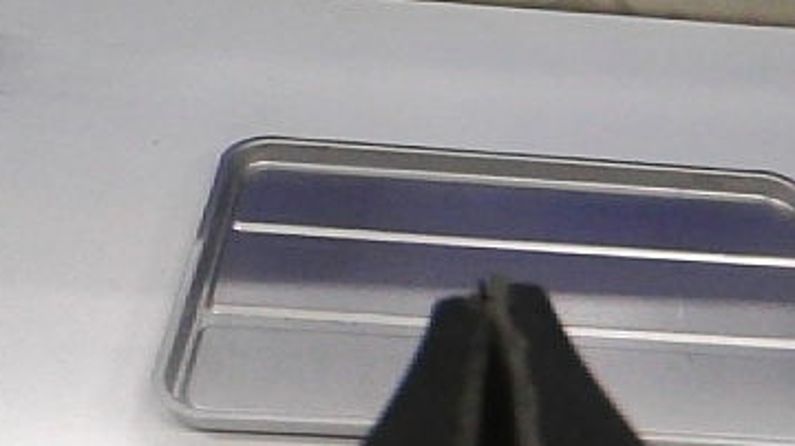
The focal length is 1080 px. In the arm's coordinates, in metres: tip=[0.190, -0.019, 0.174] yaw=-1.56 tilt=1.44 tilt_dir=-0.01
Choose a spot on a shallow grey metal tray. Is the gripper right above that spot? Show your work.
Shallow grey metal tray: at (703, 288)
Where the gripper would land: below the picture
Gap right in the picture: about 0.091 m
Gap up in the picture: about 0.227 m
Picture right, in the arm's axes = (cos(yaw), sin(yaw)) = (cos(-1.56), sin(-1.56)) = (0.011, -1.000)
Picture up, in the arm's axes = (-sin(yaw), cos(yaw)) = (1.000, 0.011)
Move = gap right * picture right + gap up * picture up = 0.091 * (0.011, -1.000) + 0.227 * (1.000, 0.011) = (0.228, -0.089) m
New position = tip + move = (0.190, -0.019) + (0.228, -0.089) = (0.418, -0.108) m
Length of the move = sqrt(0.228^2 + (-0.089)^2) = 0.245 m
Lined up (within 0.02 m)? 0.245 >= 0.02, so no
